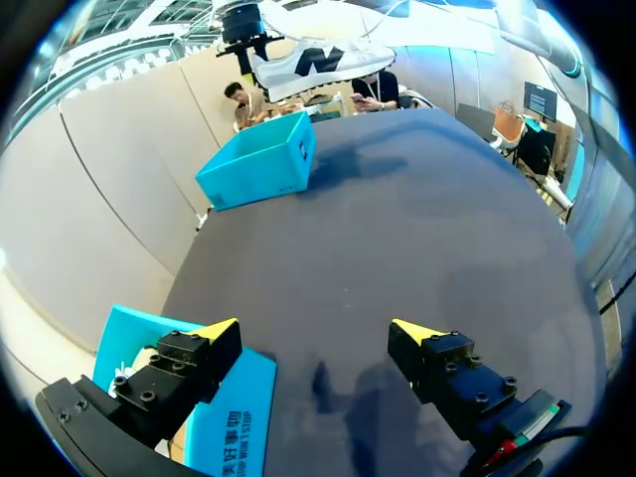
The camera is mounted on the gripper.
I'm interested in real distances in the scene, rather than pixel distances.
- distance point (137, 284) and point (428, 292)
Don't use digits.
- One hundred fifty-six centimetres.
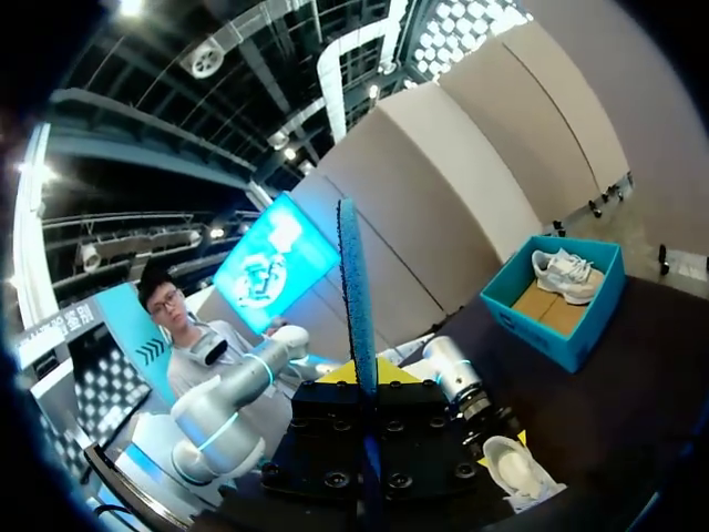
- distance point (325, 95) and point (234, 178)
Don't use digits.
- Three hundred thirty-seven centimetres.
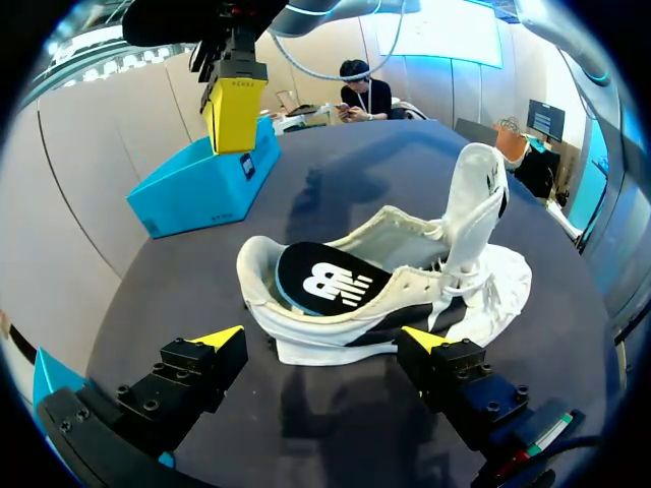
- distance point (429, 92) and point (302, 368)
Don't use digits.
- Two hundred twenty-two centimetres.
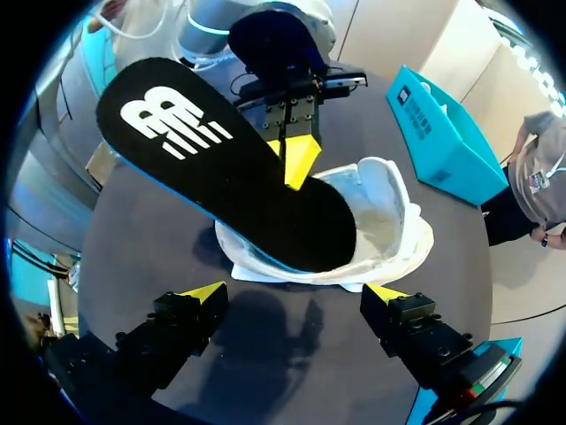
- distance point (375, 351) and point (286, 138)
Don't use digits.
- Twenty-eight centimetres.
